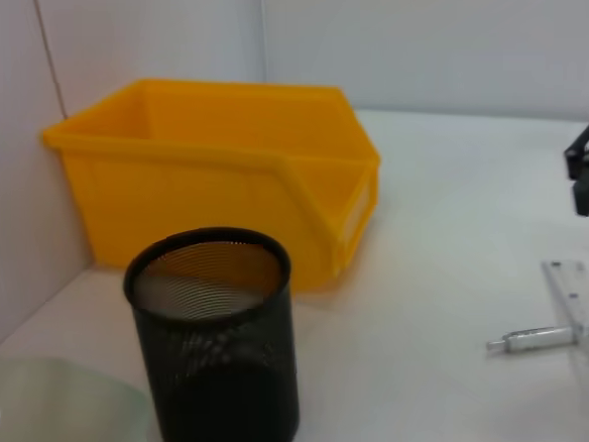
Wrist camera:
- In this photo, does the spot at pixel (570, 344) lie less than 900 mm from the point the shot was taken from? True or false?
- true
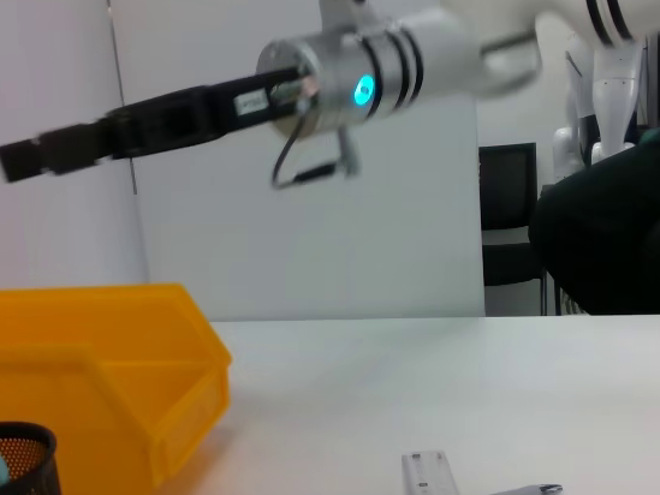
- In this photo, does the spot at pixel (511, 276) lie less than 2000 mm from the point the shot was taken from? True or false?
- false
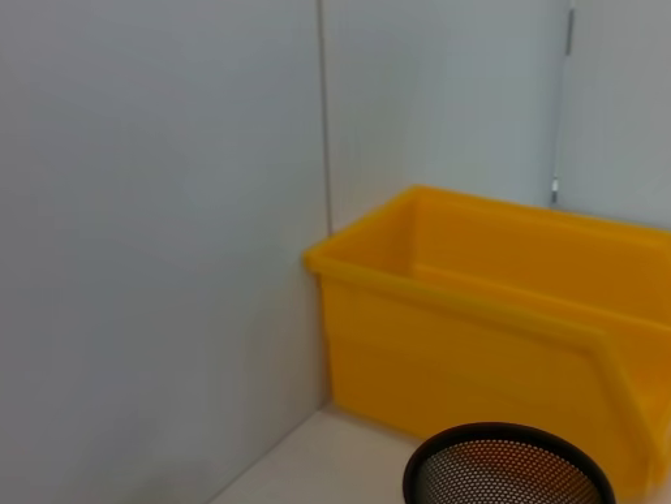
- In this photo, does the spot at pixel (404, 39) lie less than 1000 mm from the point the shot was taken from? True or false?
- true
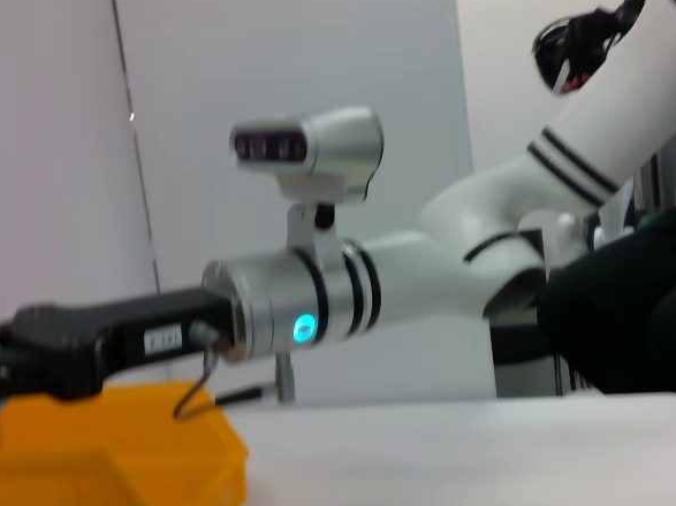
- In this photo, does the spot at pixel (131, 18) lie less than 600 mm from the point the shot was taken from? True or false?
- false
